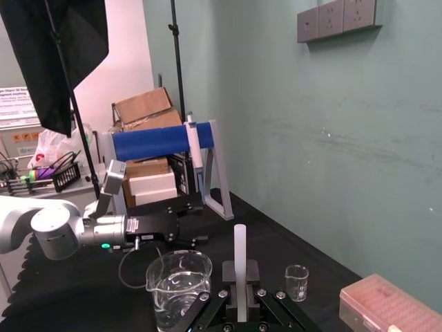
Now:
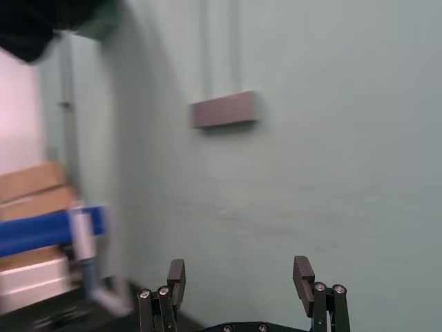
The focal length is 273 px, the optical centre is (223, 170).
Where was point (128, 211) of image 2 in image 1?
[228, 134]
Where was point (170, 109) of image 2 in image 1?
[274, 23]
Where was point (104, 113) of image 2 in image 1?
[206, 35]
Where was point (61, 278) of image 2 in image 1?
[172, 189]
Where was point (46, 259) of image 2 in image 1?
[160, 172]
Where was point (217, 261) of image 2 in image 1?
[315, 184]
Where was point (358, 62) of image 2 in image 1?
out of view
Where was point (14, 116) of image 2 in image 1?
[128, 45]
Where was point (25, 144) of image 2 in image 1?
[139, 71]
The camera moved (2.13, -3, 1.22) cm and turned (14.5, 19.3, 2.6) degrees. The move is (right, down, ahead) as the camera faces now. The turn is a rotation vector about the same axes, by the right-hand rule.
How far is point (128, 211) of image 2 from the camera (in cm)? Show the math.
Same point in image 1: (228, 134)
Lens distortion: small
With the camera's turn undone = (228, 134) rotated by (-14.5, -19.3, -2.6) degrees = (132, 206)
Disparity in y = 206 − 211 = -5 px, too small to triangulate
Estimated depth ≈ 139.2 cm
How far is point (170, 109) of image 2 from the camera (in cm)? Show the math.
Same point in image 1: (274, 23)
Lens distortion: small
With the camera's turn undone = (274, 23) rotated by (-14.5, -19.3, -2.6) degrees = (176, 104)
Disparity in x = 176 − 170 = 6 px, too small to triangulate
Estimated depth ≈ 109.2 cm
